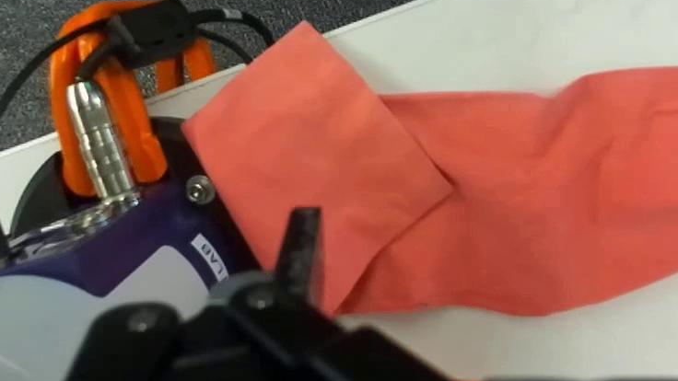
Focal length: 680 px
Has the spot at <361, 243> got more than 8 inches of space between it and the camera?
yes
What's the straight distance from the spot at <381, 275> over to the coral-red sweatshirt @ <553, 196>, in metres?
0.090 metres
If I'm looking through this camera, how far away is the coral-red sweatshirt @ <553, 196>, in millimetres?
305 millimetres
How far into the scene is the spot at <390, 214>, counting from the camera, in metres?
0.320 metres
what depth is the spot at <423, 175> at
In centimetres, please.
31.5 centimetres
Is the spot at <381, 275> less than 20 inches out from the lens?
yes
